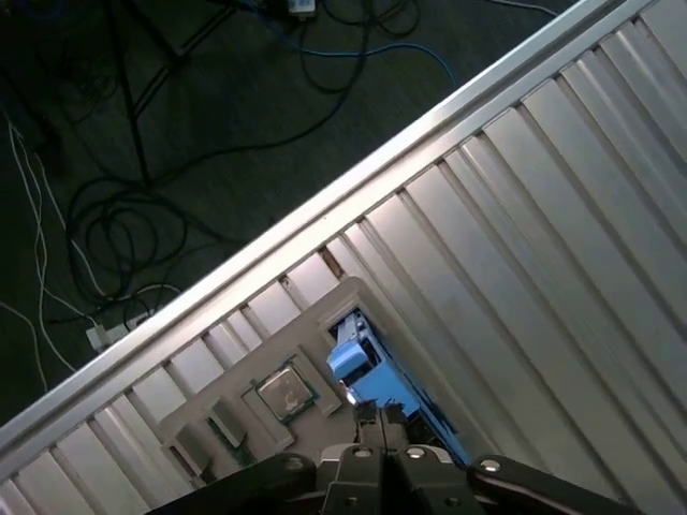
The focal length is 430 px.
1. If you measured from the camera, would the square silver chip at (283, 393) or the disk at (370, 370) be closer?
That's the disk.
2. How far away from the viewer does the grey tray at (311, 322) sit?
It's roughly 33.8 centimeters from the lens.
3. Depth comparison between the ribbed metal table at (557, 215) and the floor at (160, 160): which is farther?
That would be the floor.
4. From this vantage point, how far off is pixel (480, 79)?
The depth is 34.0 centimeters.
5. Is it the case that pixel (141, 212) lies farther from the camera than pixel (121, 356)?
yes
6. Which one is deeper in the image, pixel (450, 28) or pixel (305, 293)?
Pixel (450, 28) is more distant.
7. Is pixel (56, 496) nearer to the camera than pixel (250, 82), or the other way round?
Closer: pixel (56, 496)
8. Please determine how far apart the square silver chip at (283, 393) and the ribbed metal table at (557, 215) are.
Roughly 26.0 centimeters.
